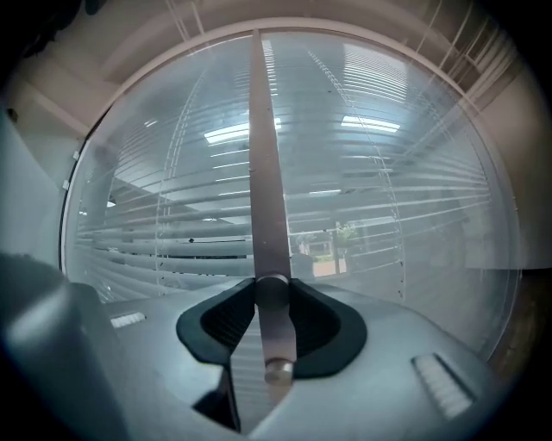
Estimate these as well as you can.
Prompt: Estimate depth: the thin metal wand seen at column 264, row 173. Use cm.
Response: Around 11 cm.

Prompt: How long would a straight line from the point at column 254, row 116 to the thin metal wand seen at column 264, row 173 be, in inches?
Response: It's about 3 in.

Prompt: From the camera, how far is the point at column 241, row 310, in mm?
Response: About 79 mm.

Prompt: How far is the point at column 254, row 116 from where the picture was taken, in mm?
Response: 124 mm, roughly.

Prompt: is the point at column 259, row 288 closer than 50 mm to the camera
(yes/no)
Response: no

